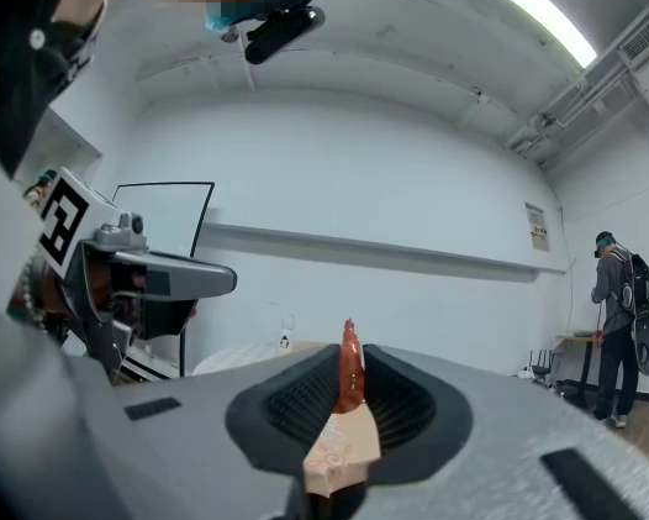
Tell me the distance between the camera and the shrimp located at (351, 373). I need it in feet.

approximately 0.3 feet

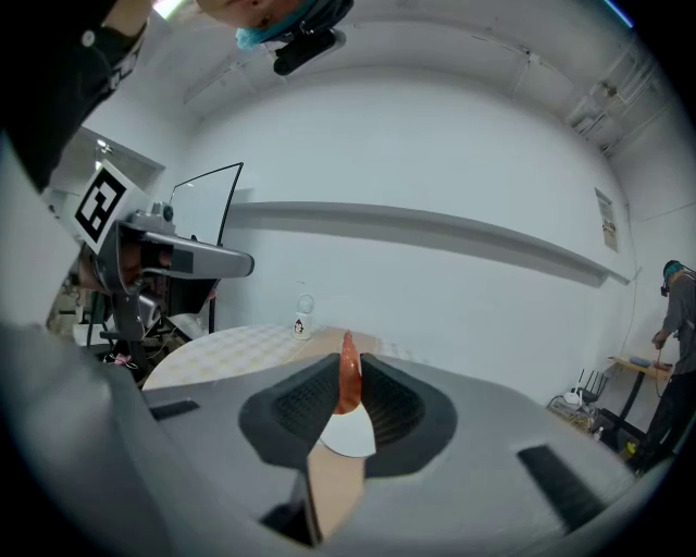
Tell me the distance between the camera and the surface at (374, 168). I need it in feet.

approximately 2.8 feet

